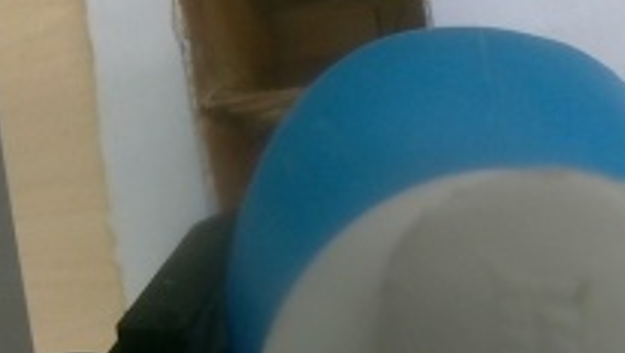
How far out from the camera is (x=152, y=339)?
7.5 centimetres

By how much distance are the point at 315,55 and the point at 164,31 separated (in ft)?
0.370

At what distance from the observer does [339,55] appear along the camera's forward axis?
44.1 cm

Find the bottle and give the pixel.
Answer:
(460,131)

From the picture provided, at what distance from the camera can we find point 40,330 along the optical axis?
1.641ft

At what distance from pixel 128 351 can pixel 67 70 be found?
18.36 inches

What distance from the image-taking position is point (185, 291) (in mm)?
83

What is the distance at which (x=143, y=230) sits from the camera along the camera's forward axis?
1.553 feet

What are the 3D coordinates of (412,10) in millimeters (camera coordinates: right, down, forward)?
(67, -109, 434)

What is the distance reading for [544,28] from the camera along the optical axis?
0.421 m

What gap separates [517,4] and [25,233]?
1.275ft

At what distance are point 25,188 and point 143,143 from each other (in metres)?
0.103

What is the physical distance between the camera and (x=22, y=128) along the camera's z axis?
1.672 ft

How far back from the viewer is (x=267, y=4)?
0.428 metres

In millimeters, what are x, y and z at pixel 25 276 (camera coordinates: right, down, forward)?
(-211, 75, 504)
